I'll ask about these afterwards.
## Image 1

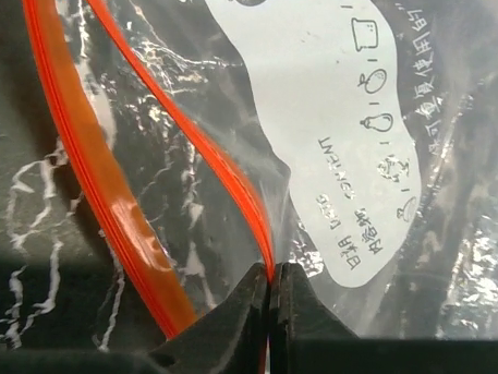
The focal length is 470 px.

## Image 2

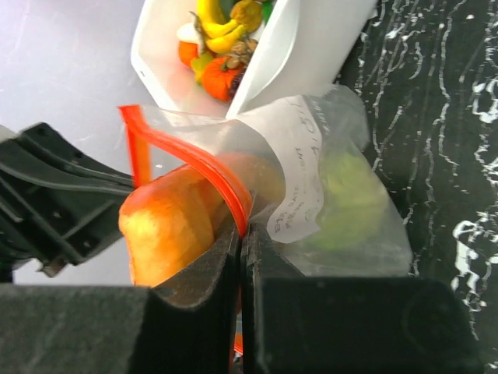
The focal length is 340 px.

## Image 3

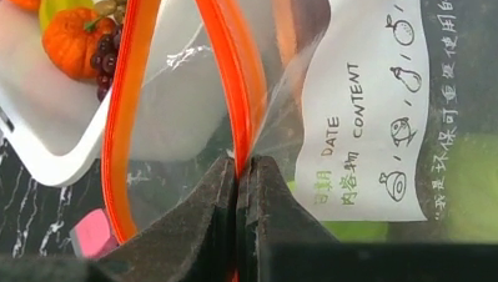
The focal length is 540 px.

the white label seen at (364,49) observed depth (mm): 157
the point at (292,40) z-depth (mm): 149
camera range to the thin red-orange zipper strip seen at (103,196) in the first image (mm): 156
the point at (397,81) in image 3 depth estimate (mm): 162
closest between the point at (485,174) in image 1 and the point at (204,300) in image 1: point at (204,300) in image 1
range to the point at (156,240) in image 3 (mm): 90
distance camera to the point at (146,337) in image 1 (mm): 167
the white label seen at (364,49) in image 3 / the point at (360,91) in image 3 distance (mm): 13
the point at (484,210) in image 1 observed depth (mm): 296
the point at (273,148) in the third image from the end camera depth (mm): 191
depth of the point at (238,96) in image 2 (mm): 366
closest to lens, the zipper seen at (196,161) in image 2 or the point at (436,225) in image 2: zipper seen at (196,161) in image 2
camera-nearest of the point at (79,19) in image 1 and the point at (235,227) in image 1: point at (79,19) in image 1
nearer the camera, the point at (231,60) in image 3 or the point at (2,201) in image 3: point at (231,60) in image 3
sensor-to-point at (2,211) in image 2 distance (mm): 238
